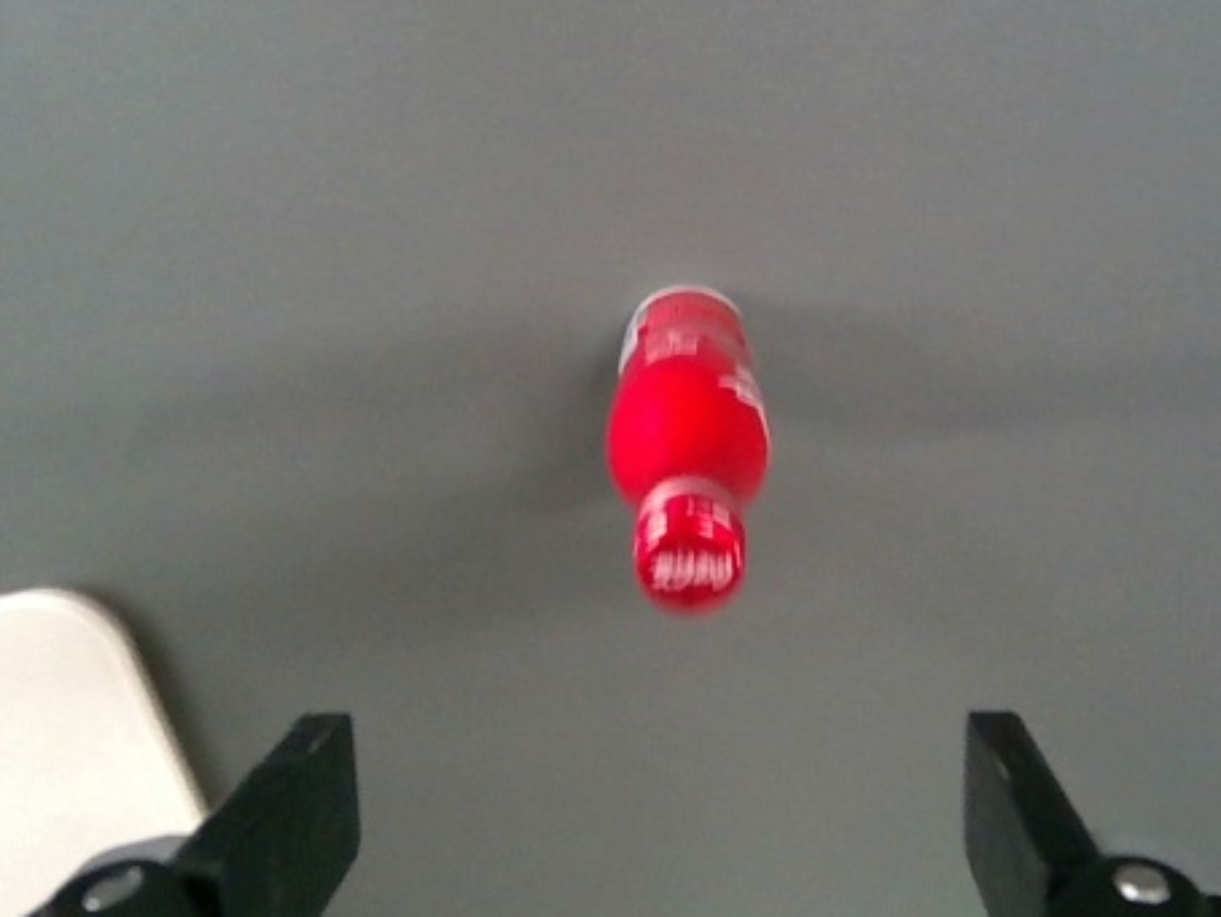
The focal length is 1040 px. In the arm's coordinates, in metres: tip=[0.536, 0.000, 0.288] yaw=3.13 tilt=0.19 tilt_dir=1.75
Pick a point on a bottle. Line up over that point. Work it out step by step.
Bottle: pixel (689, 442)
Where the gripper would land: (662, 383)
Offset right in the picture ≈ 0.007 m
Offset up in the picture ≈ -0.008 m
Picture right, in the arm's axes = (cos(yaw), sin(yaw)) = (cos(3.13), sin(3.13)) = (-1.000, 0.012)
Picture up, in the arm's axes = (-sin(yaw), cos(yaw)) = (-0.012, -1.000)
Move = offset right * picture right + offset up * picture up = 0.007 * (-1.000, 0.012) + (-0.008) * (-0.012, -1.000) = (-0.007, 0.008) m
Goal = tip + move = (0.536, 0.000) + (-0.007, 0.008) = (0.529, 0.008) m
Distance to move = sqrt((-0.007)^2 + 0.008^2) = 0.011 m
Lined up already (within 0.02 m)? 0.011 < 0.02, so yes
